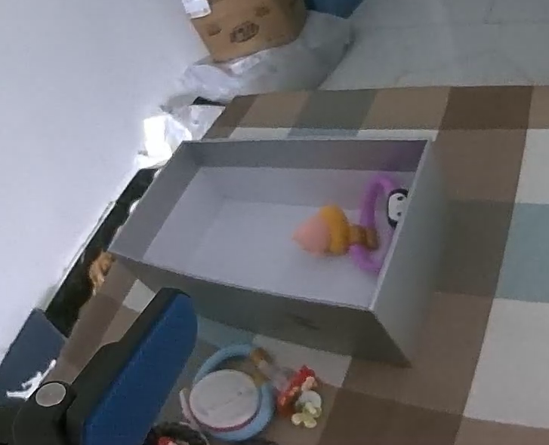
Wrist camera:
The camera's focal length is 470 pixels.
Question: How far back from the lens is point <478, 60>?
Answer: Approximately 97.9 centimeters.

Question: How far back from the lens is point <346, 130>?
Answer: Approximately 35.3 centimeters.

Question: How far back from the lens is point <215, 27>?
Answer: Approximately 117.3 centimeters.

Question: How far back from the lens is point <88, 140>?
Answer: Approximately 109.9 centimeters.

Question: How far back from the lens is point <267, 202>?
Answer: Approximately 33.3 centimeters.

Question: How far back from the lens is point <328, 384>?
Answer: Approximately 23.1 centimeters.

